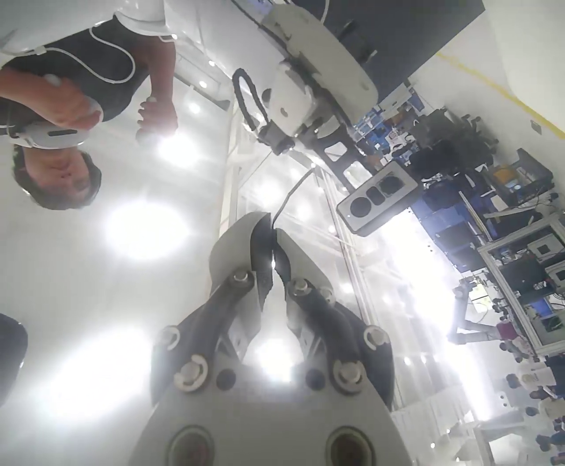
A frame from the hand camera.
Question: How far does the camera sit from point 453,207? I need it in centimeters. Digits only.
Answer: 339.0

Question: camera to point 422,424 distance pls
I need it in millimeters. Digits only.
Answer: 5235

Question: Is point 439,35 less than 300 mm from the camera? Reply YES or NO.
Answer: NO.

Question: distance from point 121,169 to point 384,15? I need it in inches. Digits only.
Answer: 249.7

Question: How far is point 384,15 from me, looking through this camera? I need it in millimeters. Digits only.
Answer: 527

